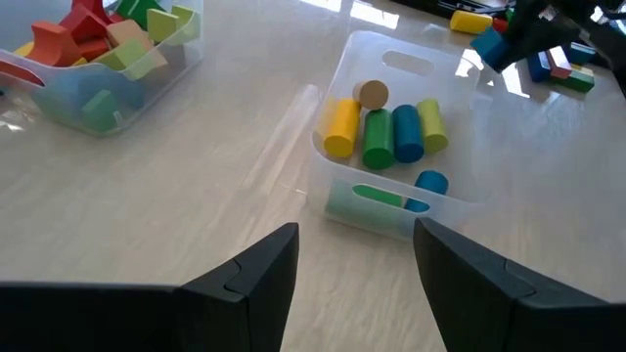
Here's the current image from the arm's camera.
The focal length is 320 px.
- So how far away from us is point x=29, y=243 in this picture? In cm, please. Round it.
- About 23 cm.
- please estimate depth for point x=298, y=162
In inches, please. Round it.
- About 12 in.
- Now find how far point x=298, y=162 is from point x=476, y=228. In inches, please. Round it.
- About 7 in.
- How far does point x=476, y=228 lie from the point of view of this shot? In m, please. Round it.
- About 0.30 m.
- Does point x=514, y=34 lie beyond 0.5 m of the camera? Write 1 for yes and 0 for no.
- 0
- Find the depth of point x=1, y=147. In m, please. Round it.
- About 0.28 m.
